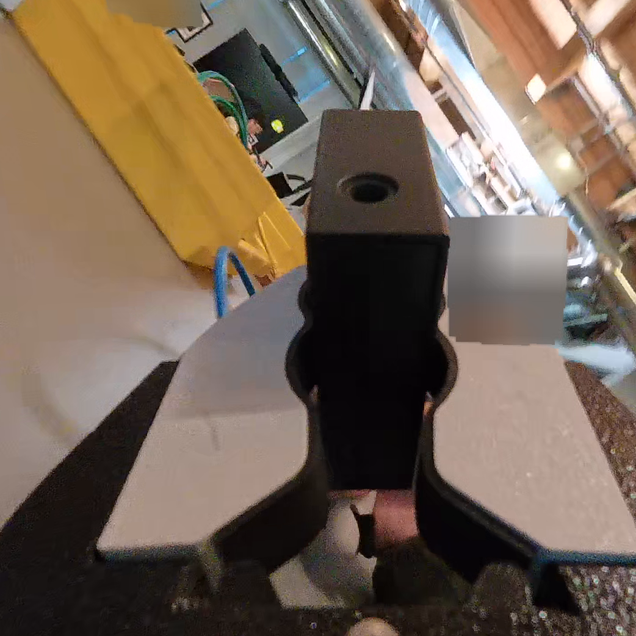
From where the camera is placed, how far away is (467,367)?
8.8cm

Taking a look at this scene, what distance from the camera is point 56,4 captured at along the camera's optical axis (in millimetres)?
453

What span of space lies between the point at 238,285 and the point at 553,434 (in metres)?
0.56

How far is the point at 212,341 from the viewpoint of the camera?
0.331ft

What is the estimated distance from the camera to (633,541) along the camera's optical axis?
59mm

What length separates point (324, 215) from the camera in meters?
0.08

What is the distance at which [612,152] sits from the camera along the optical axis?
149.60 inches

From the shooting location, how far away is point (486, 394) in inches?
3.24

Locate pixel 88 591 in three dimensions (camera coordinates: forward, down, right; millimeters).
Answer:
(62, 32, -26)

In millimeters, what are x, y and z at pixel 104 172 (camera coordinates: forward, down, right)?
(420, -117, -168)

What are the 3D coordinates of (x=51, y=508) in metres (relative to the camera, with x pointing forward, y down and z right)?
(0.072, 0.026, -0.035)

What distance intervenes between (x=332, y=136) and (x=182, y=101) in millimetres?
382

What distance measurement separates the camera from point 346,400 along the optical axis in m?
0.11

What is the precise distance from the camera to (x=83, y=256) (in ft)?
0.92
